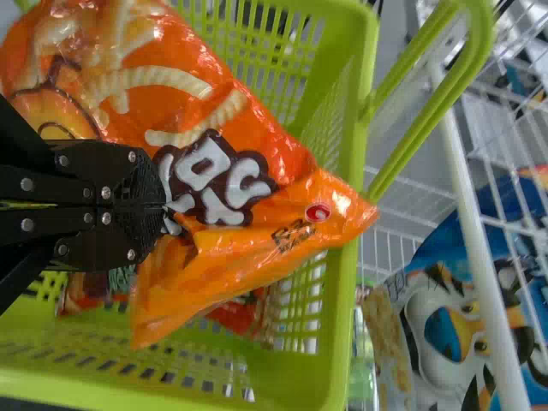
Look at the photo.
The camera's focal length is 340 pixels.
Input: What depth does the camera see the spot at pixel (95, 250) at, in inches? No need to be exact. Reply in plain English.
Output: The spot at pixel (95, 250) is at a depth of 5 inches.
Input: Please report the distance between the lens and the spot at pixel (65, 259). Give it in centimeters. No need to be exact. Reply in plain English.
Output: The spot at pixel (65, 259) sits 11 centimeters from the camera.
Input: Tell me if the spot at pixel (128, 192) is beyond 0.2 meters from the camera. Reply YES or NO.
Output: NO
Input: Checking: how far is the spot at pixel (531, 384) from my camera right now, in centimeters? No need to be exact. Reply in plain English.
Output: The estimated depth of the spot at pixel (531, 384) from the camera is 28 centimeters.
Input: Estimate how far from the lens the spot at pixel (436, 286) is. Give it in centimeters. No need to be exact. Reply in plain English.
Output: Along the camera's viewing axis, the spot at pixel (436, 286) is 37 centimeters out.
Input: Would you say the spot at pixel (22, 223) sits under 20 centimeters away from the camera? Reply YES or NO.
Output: YES
